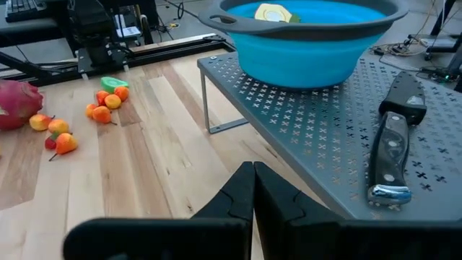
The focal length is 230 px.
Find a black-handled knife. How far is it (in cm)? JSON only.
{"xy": [401, 108], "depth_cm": 20.5}
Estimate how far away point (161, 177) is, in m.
0.349
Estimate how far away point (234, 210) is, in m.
0.061
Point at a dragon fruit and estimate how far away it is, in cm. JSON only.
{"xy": [22, 98], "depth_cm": 42.6}
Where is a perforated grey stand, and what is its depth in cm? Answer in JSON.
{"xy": [316, 125], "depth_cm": 21.5}
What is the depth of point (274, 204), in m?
0.067
